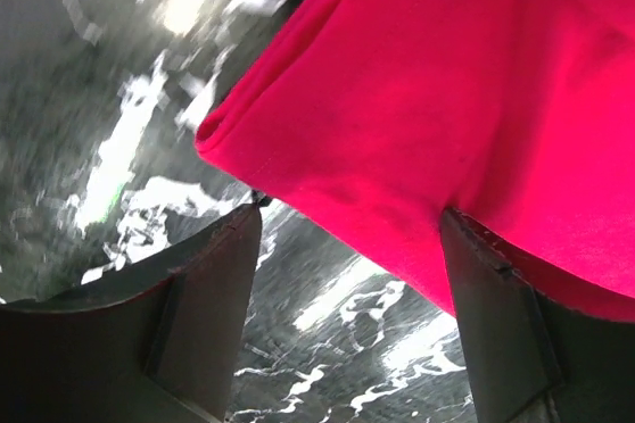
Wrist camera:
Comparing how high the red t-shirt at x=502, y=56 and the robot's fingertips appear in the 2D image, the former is higher.
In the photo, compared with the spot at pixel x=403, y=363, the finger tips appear higher.
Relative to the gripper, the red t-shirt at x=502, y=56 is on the right.
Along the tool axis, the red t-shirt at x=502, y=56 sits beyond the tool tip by 1.3 cm.
